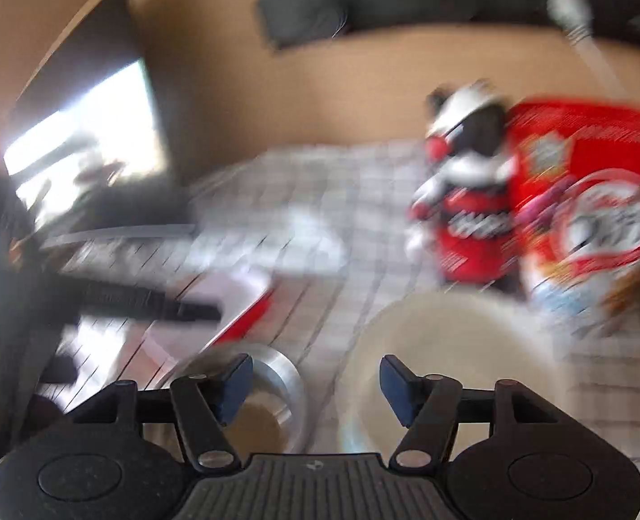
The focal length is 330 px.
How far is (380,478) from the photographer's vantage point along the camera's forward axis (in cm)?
4.7

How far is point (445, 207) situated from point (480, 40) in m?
0.201

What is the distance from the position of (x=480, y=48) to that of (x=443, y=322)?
29.9cm

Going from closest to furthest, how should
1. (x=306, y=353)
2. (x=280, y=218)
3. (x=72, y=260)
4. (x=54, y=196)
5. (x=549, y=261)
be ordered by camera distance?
(x=549, y=261), (x=306, y=353), (x=280, y=218), (x=54, y=196), (x=72, y=260)

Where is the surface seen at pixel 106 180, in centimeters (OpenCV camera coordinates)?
(-37.9, -14.7, 49.8)

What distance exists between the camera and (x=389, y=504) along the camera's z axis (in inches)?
1.60

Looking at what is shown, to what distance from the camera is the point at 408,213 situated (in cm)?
43.7

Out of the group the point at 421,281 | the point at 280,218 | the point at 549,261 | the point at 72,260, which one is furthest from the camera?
the point at 72,260

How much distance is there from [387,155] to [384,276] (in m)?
0.162

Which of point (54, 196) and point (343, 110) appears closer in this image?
point (343, 110)

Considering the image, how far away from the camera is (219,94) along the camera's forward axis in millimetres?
455

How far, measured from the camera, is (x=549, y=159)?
22.7 cm

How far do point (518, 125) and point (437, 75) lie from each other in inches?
6.02

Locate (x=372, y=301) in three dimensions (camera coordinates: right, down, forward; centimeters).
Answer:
(6.7, 5.2, 41.6)

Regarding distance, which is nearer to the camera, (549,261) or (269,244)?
(549,261)

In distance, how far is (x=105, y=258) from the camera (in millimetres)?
650

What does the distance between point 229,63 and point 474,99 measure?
1.146 feet

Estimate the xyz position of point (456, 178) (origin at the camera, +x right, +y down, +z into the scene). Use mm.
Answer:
(127, -77, 290)

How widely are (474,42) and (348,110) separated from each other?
7.27 inches

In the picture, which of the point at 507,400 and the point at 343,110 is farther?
the point at 343,110

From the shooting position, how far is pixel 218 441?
5.8 centimetres

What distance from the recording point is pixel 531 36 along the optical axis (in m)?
0.246

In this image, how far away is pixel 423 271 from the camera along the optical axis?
1.427 ft
